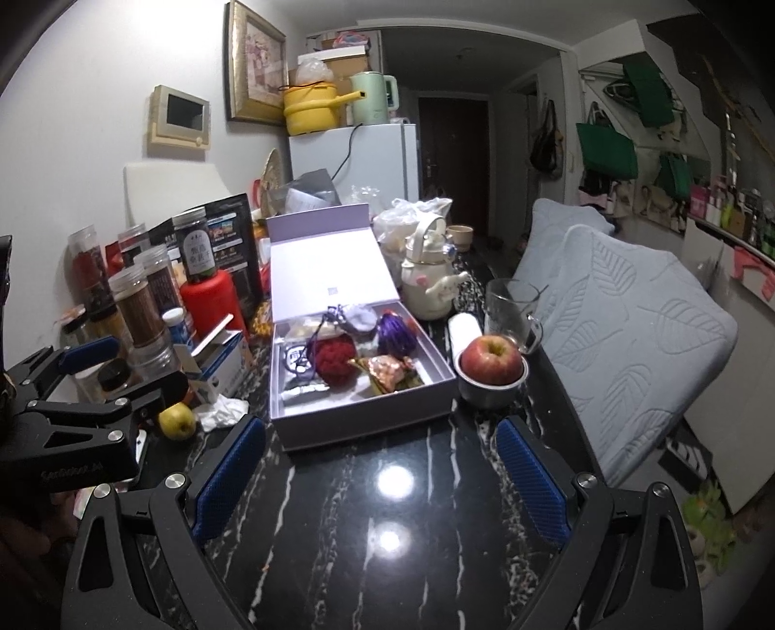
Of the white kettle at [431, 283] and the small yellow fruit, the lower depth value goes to the small yellow fruit.
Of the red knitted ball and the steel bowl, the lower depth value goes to the steel bowl.
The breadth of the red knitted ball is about 4.9 cm.
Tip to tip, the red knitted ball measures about 7.1 cm.
